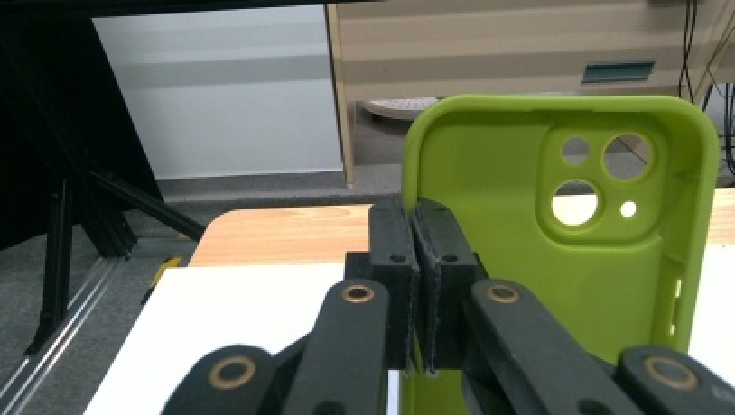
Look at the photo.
Prompt: What's the camera depth reading for the point at column 65, row 35? Tell me briefly.
Response: It's roughly 0.931 meters from the lens.

Prompt: Between the point at column 284, row 269 and the point at column 35, row 363, how far is it? Tell me briefly.
Response: Around 1.083 meters, point to point.

Prompt: farther from camera: the point at column 284, row 269 or the point at column 517, row 163? Tell me briefly.
Response: The point at column 284, row 269 is farther.

Prompt: Let me know the depth of the point at column 35, row 363. Tell me briefly.
Response: It's about 0.967 meters away.

Prompt: Camera-to-point at column 120, row 74 range? Tell me briefly.
Response: Estimated at 1.210 meters.

